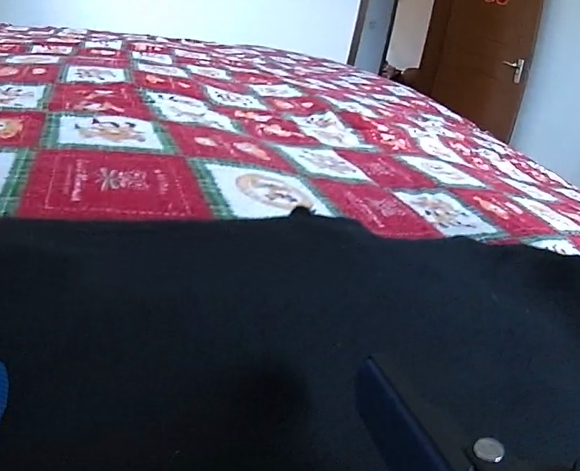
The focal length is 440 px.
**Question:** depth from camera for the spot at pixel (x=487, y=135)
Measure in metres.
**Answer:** 1.018

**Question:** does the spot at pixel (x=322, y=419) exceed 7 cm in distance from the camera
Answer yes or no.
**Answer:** yes

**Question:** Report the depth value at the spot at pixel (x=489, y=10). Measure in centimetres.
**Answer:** 243.3

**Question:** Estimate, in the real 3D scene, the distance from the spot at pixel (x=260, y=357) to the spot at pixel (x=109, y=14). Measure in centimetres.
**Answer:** 232.7

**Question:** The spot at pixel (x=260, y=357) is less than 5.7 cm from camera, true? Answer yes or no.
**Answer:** no

